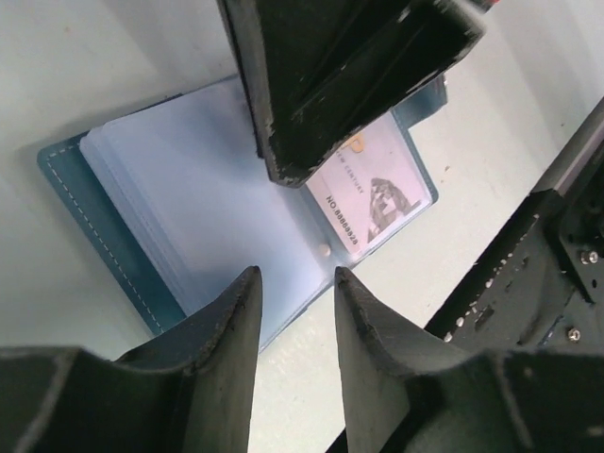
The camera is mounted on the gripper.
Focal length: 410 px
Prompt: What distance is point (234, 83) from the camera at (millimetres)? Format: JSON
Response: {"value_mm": 166}

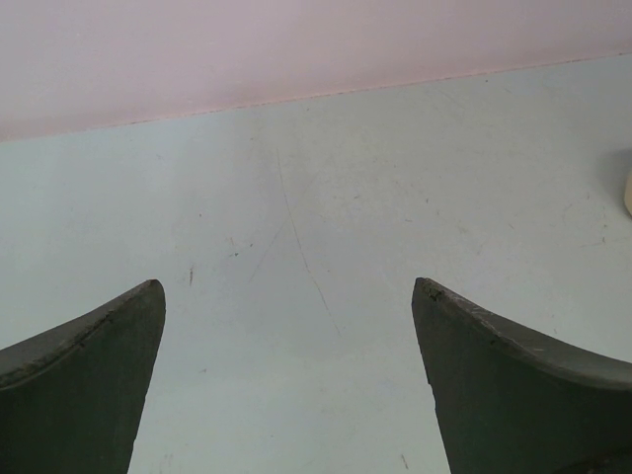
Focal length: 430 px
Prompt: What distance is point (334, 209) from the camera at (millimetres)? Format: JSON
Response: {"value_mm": 469}

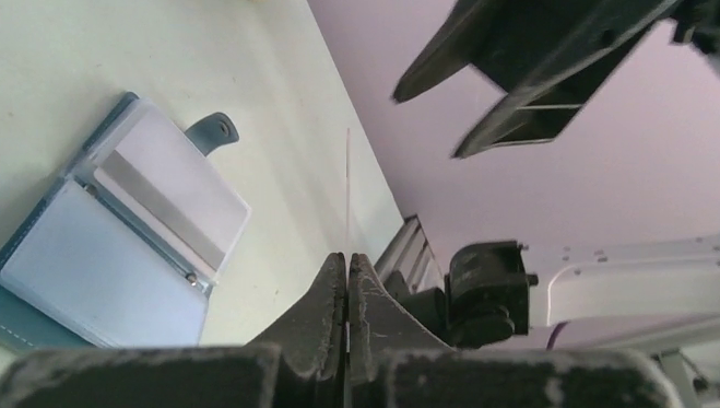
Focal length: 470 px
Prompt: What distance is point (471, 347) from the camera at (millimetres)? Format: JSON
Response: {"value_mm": 422}

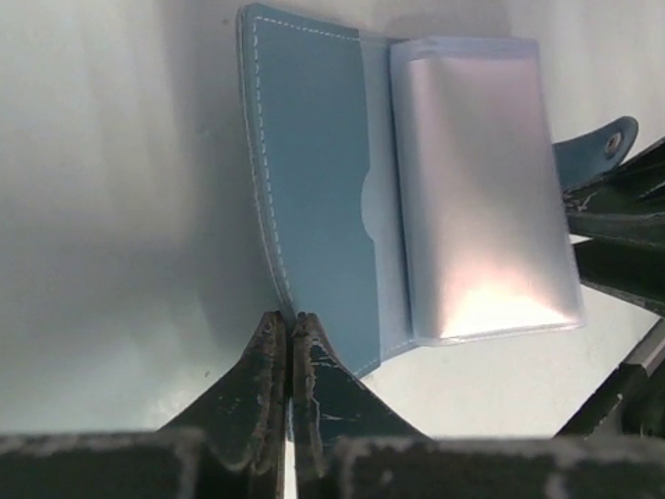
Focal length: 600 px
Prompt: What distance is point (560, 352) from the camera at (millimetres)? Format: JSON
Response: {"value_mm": 282}

